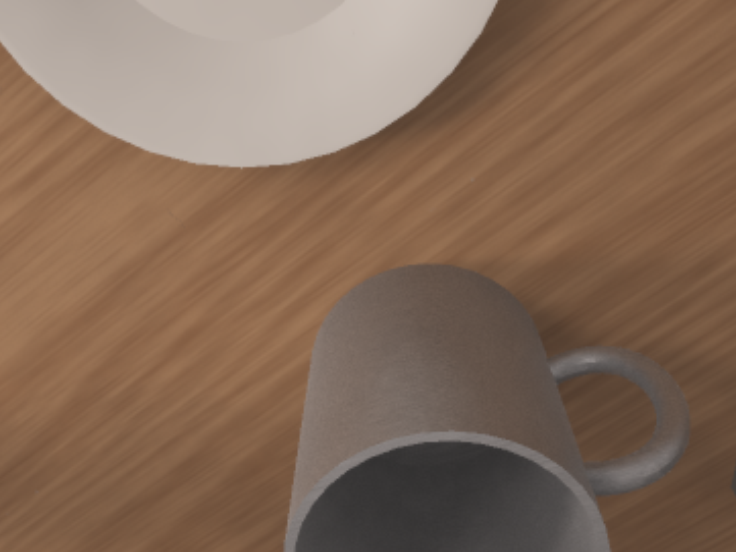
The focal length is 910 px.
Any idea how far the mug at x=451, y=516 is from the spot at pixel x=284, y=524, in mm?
~85 millimeters

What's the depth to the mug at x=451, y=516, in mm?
~344 millimeters

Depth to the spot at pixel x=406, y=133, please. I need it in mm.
~321 millimeters

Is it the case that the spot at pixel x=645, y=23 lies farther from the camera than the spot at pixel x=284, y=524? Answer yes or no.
No

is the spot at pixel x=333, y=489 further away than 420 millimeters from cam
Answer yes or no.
No

